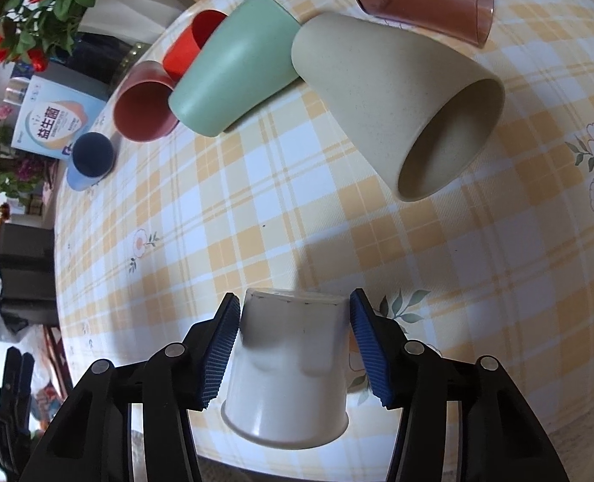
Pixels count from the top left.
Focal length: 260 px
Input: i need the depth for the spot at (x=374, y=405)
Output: Close to 129 mm.
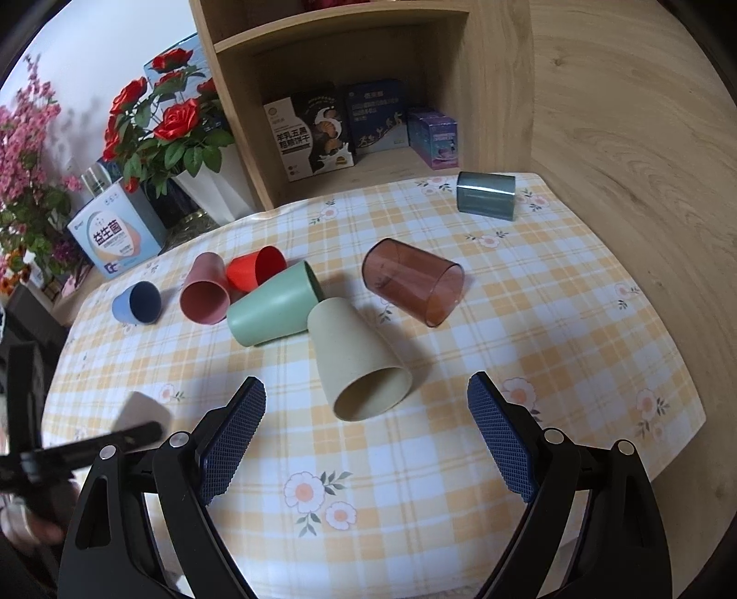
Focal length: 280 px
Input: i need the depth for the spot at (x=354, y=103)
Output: Close to 595 mm.
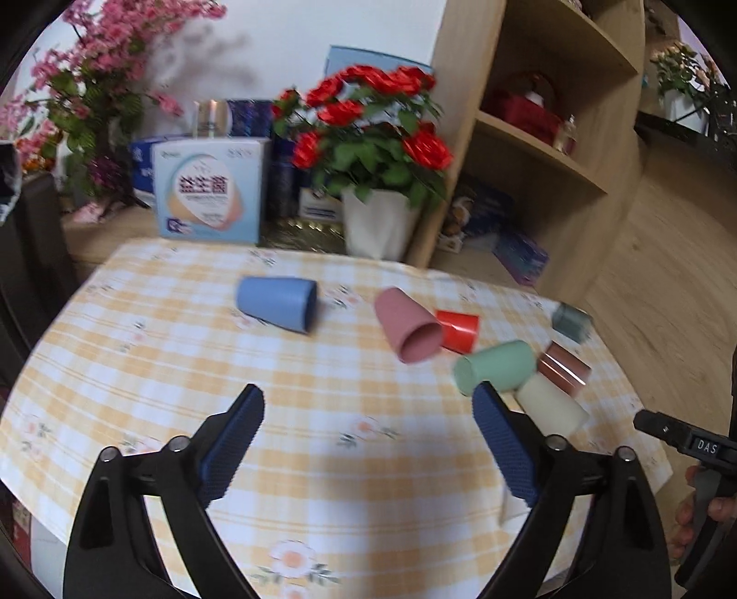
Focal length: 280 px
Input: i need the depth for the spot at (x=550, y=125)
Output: Close to 530 mm.
